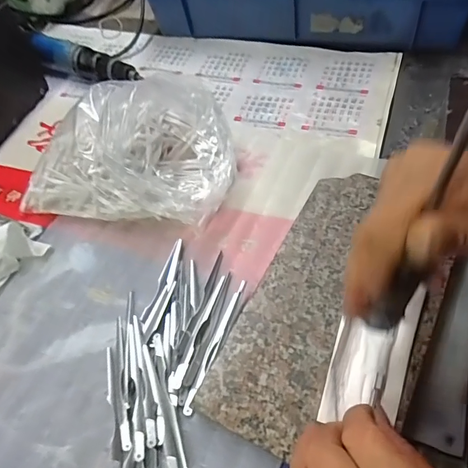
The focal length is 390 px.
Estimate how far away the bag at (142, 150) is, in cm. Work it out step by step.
Opposite edges: (31, 173), (236, 173)
Actual size ~ 20.3 cm
Size in pixels = 236 - 31 = 205 px
Distance = focal length * actual size / size in pixels = 390 * 20.3 / 205 = 38.6 cm
